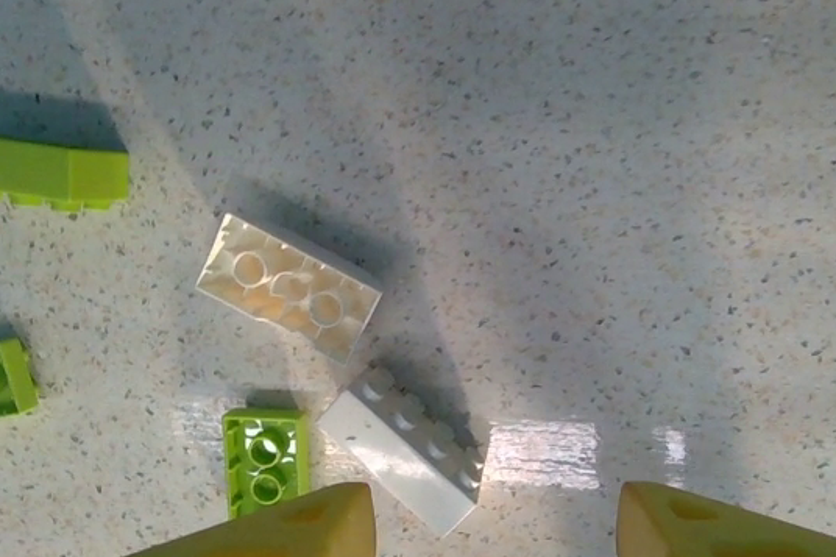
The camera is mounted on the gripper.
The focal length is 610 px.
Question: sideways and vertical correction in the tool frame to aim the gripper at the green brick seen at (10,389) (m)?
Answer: 0.203 m left / 0.080 m down.

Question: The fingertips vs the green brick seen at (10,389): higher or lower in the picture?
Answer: Lower.

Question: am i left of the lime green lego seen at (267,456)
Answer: No.

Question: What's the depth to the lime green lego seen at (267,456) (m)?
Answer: Around 0.249 m.

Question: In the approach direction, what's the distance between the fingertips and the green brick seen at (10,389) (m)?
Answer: Around 0.141 m.

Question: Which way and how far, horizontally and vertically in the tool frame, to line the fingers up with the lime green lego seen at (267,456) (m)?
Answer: 0.092 m left / 0.100 m down.

